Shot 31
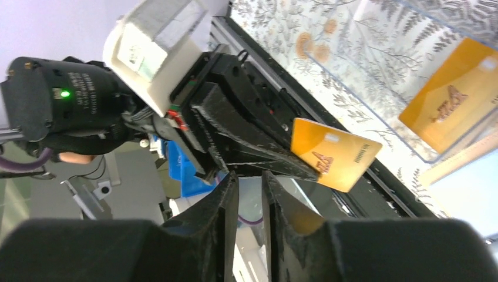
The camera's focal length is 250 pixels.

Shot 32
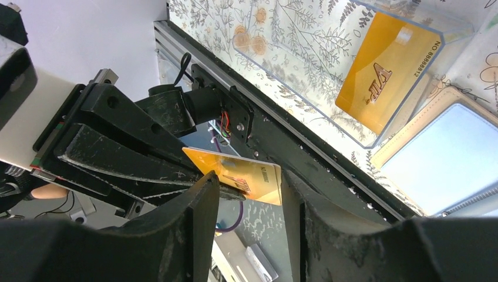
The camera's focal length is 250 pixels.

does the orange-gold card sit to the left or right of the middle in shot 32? Right.
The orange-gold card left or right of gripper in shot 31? Right.
